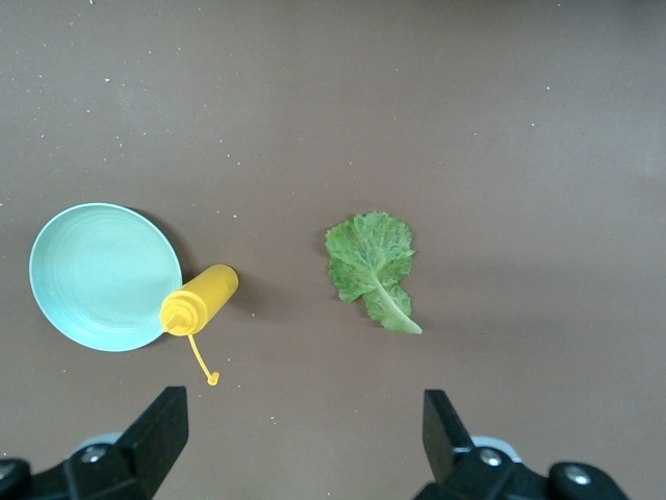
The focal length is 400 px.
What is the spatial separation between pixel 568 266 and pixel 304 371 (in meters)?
0.385

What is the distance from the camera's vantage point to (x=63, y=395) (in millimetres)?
578

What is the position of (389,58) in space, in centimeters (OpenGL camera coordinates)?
(6.6, 23.4, -48.7)

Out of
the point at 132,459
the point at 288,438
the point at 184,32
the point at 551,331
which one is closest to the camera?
the point at 132,459

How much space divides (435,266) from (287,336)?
0.223 m

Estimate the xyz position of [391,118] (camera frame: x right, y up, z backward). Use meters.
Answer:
(0.070, 0.166, -0.500)

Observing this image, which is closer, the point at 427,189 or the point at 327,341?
the point at 427,189

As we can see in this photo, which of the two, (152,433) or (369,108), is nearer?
(152,433)

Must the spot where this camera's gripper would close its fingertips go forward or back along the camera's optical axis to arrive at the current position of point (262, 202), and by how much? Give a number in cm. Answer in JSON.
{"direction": "forward", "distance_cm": 35.7}

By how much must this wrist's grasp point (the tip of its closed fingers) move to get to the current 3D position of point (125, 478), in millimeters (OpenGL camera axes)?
(-40, 5, 67)

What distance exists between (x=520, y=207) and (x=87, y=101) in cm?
56.5

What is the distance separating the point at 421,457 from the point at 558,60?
564 mm

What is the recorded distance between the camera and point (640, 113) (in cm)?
49.7

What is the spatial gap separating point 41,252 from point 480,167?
574mm

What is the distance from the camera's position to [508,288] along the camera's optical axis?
53.8 centimetres

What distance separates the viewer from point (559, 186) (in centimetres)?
51.3

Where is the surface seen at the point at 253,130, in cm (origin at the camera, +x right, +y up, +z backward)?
(-10.3, 15.2, -50.3)

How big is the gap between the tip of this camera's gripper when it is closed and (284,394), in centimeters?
43.8

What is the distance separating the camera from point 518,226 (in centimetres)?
52.3

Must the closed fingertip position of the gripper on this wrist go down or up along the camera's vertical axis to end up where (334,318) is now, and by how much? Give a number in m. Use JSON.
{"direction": "down", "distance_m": 0.031}

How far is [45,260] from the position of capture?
522 mm

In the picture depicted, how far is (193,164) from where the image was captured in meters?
0.512

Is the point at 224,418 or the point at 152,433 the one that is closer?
the point at 152,433

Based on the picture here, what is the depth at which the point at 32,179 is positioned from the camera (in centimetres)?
51.8

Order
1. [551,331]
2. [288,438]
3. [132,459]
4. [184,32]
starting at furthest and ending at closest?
[288,438] → [551,331] → [184,32] → [132,459]

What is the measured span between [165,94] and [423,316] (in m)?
0.437

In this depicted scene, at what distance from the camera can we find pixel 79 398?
57.9 centimetres
